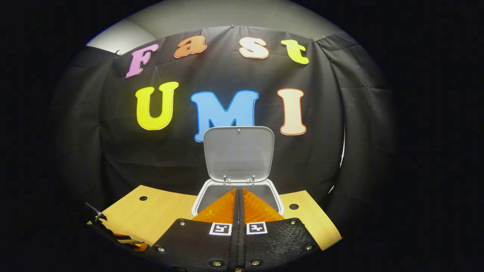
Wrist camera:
width of the lid?
Answer:
0.196 meters
I want to know how far the lid is from the camera.
Answer:
0.331 meters
